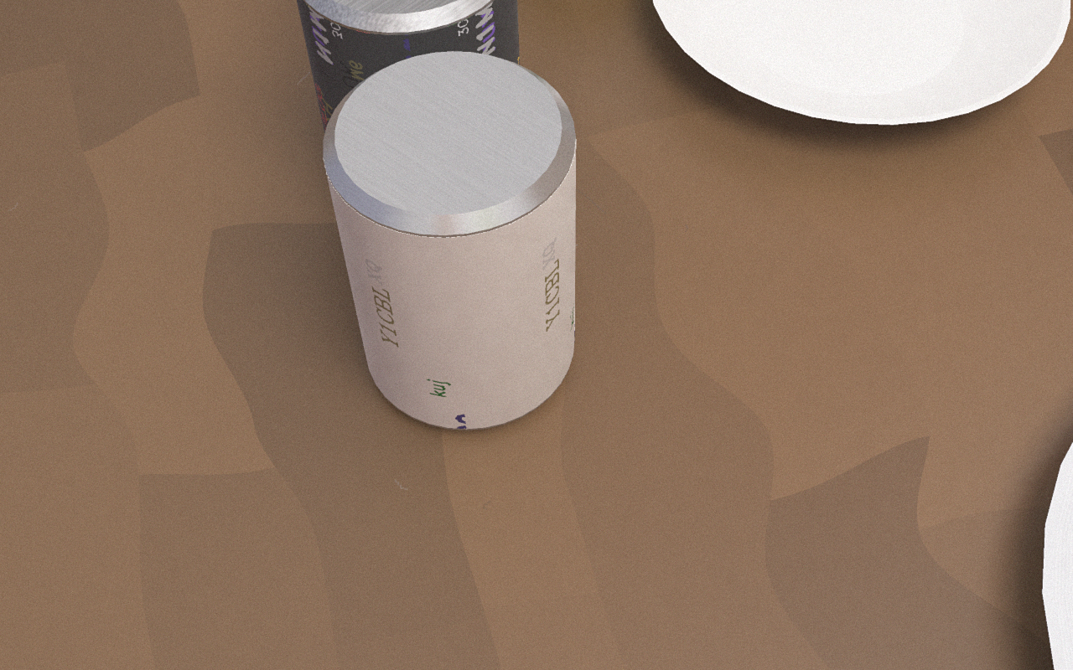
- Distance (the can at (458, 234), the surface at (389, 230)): 2 cm
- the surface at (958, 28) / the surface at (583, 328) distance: 22 cm
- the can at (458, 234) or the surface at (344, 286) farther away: the surface at (344, 286)
